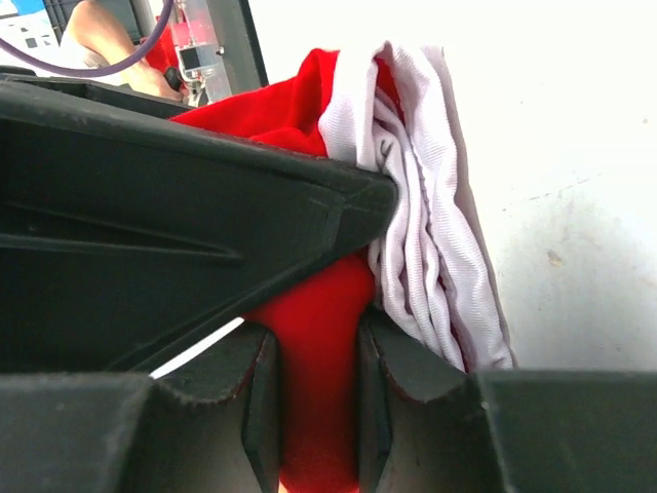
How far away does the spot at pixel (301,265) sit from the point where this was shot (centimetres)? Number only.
9.9
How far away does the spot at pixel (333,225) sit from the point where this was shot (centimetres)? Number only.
9.8
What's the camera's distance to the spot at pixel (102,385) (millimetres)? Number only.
33
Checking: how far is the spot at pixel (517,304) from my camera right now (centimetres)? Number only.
7.7
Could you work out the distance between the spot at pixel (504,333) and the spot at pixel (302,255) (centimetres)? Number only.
4.4
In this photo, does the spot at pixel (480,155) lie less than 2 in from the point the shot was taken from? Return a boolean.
False
